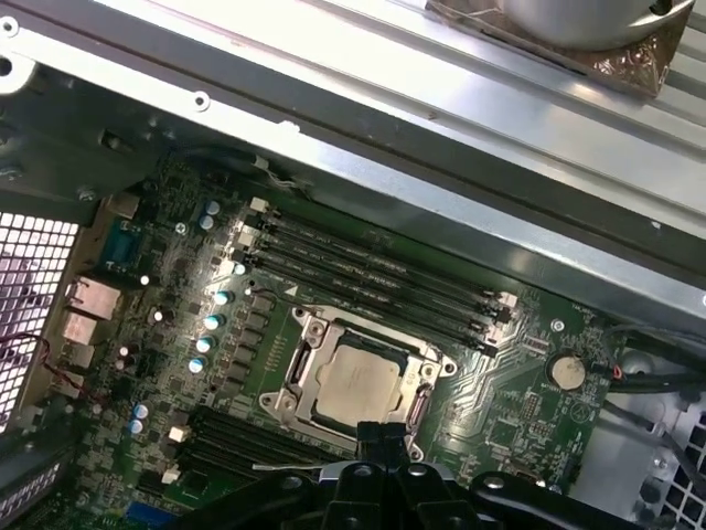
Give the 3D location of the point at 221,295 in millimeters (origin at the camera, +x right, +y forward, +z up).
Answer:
(-73, 249, -14)

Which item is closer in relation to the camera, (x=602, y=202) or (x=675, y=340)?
(x=602, y=202)

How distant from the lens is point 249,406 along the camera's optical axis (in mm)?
259

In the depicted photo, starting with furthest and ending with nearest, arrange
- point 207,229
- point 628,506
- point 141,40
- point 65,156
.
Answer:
point 628,506 > point 207,229 > point 65,156 > point 141,40

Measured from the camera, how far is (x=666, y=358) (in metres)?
0.277

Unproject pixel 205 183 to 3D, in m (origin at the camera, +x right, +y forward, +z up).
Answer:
(-0.085, 0.256, 0.050)

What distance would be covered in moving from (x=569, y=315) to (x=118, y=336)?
26.8 cm

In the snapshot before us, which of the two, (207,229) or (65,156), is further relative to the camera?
(207,229)

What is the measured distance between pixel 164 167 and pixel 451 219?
20.4cm

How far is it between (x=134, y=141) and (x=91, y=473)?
19.9cm

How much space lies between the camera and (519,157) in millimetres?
284

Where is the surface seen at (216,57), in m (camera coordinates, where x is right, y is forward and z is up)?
(-0.033, 0.107, 0.052)

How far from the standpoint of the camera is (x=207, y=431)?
0.253m

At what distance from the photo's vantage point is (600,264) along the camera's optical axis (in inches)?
4.34

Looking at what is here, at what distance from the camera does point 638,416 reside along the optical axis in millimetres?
278

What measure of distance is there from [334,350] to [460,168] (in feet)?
0.540

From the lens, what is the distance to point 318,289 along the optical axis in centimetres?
25.7

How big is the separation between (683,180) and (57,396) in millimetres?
406

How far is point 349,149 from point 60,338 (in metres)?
0.210

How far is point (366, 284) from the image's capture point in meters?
0.257

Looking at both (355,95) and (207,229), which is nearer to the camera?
(207,229)

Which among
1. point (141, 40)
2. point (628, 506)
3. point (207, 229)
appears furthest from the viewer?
point (628, 506)

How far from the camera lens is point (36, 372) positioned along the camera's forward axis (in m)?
0.224
